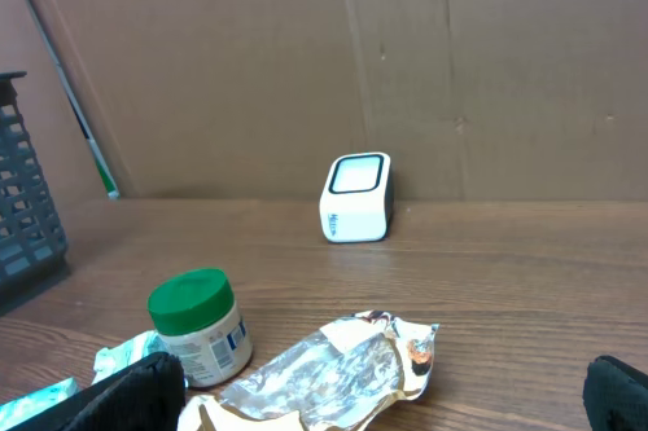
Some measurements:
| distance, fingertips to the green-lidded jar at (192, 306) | 11.0 in. |
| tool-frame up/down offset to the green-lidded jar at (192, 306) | Down by 5.0 in. |
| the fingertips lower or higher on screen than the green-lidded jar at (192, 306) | Lower. |
